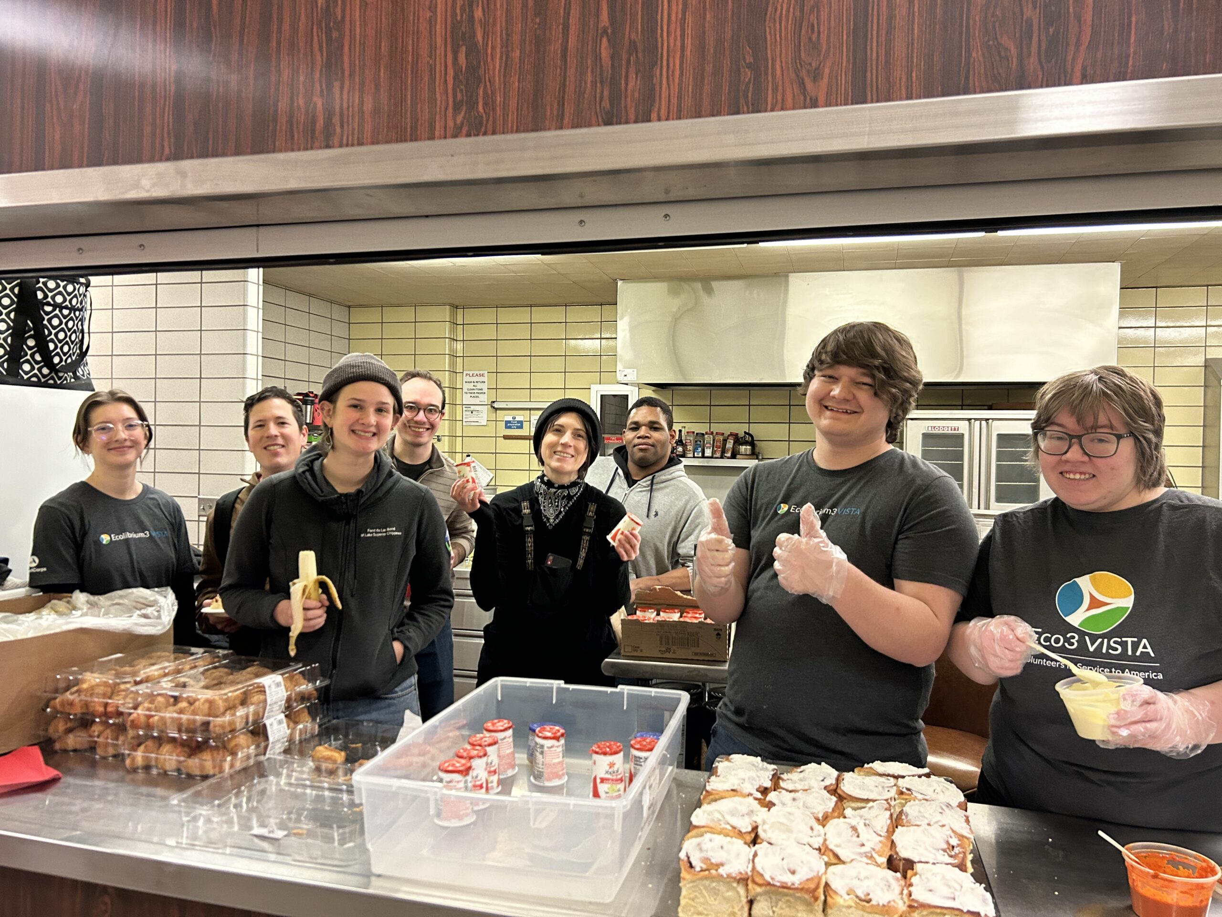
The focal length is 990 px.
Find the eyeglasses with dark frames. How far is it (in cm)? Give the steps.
Pixel: (1083, 439)
Endpoints: (1035, 440), (1131, 435)
Span in the image = √((1131 - 1035)² + (440 - 435)²) = 96 px
Real span ≈ 14.5 cm
Depth = focal length · real span / span in the image = 990 · 14.5 / 96 = 149.5 cm
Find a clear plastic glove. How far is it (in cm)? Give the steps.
Pixel: (810, 560)
Endpoints: (802, 507), (827, 601)
Span in the image = √((827 - 802)² + (601 - 507)²) = 97 px
Real span ≈ 14.9 cm
Depth = focal length · real span / span in the image = 990 · 14.9 / 97 = 152.1 cm
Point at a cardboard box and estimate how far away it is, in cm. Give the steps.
Pixel: (672, 632)
Endpoints: (621, 623), (729, 643)
Span in the image = √((729 - 621)² + (643 - 623)²) = 110 px
Real span ≈ 29.1 cm
Depth = focal length · real span / span in the image = 990 · 29.1 / 110 = 261.9 cm
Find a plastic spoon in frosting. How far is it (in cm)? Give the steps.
Pixel: (1070, 666)
Endpoints: (1027, 641), (1103, 682)
Span in the image = √((1103 - 1027)² + (682 - 641)²) = 86 px
Real span ≈ 12.6 cm
Depth = focal length · real span / span in the image = 990 · 12.6 / 86 = 145.0 cm
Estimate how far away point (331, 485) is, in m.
2.04
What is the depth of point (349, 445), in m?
2.02
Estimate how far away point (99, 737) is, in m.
1.71
